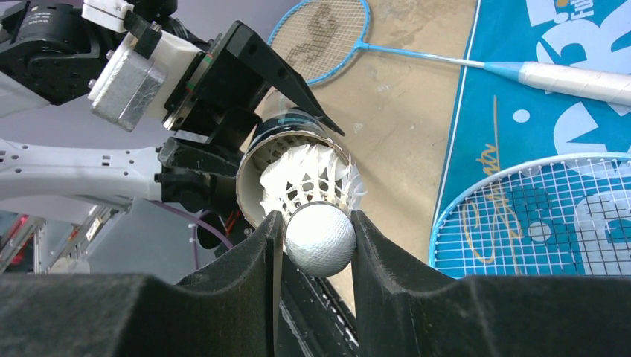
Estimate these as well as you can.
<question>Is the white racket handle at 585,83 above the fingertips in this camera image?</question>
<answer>Yes.</answer>
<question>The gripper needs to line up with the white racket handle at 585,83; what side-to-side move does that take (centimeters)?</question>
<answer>Maybe 26.0 centimeters to the right.</answer>
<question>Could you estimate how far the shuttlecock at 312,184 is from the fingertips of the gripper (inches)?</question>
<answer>Around 0.6 inches, I'd say.</answer>
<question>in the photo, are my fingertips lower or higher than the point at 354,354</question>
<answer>In the photo, the fingertips appear higher than the point at 354,354.</answer>
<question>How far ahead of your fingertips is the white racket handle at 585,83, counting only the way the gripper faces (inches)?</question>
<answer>Approx. 7.5 inches.</answer>
